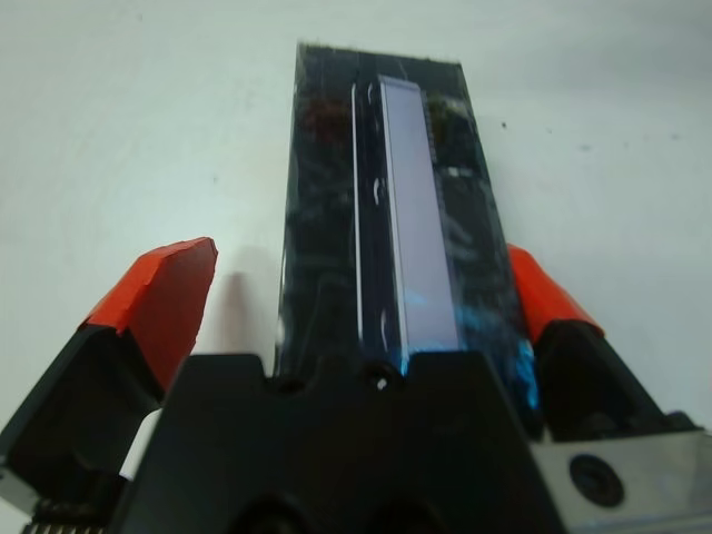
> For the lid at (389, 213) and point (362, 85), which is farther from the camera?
Point (362, 85).
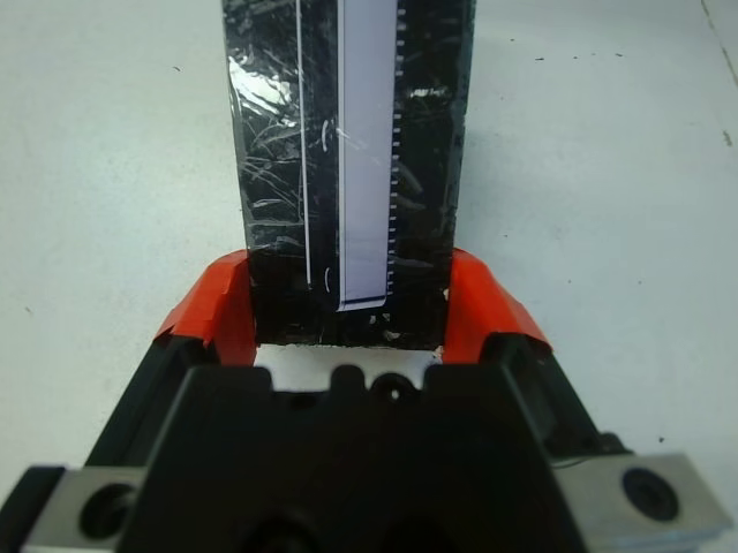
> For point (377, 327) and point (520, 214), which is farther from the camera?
Point (520, 214).
